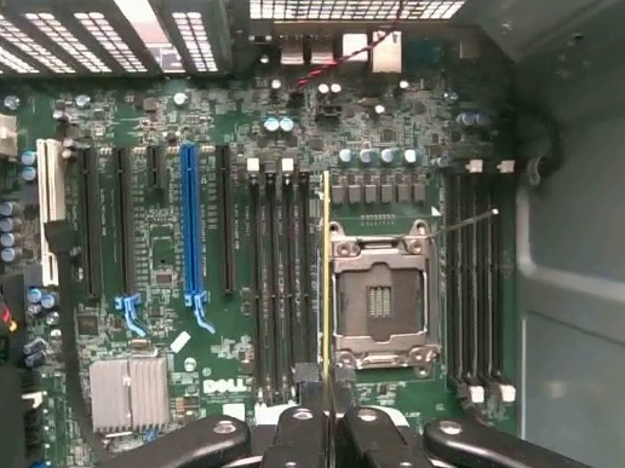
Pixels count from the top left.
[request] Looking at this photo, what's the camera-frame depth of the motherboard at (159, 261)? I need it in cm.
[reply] Depth: 29.2 cm.
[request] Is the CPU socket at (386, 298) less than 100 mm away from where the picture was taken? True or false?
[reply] false
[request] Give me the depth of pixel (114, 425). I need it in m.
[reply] 0.286 m.
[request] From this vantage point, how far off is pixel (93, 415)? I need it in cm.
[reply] 28.4 cm, roughly.
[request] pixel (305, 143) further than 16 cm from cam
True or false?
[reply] true
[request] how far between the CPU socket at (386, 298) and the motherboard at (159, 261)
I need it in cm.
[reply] It comes to 14.4 cm.
